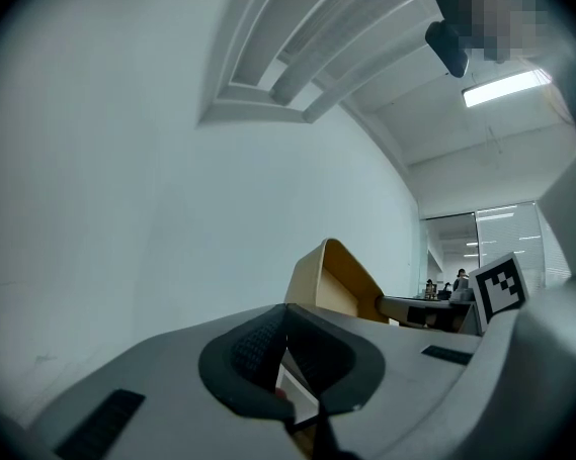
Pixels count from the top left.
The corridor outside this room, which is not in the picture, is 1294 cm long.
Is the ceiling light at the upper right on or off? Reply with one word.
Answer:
On
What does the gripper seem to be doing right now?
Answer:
It seems to be held over a grey surface, possibly handling a small pale object between its fingers.
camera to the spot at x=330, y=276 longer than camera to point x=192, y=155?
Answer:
no
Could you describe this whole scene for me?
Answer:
A dark two-fingered gripper reaches over a grey surface beside a plain pale wall, with a tan box-like object ahead of it. A black-and-white square marker stands at the right, and pipes or beams run overhead. In the background, glass panels and what look like people can be seen.
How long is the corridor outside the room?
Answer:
1294 cm
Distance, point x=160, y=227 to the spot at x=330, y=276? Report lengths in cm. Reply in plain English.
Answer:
The direct distance between point x=160, y=227 and the spot at x=330, y=276 works out to 58 centimeters.
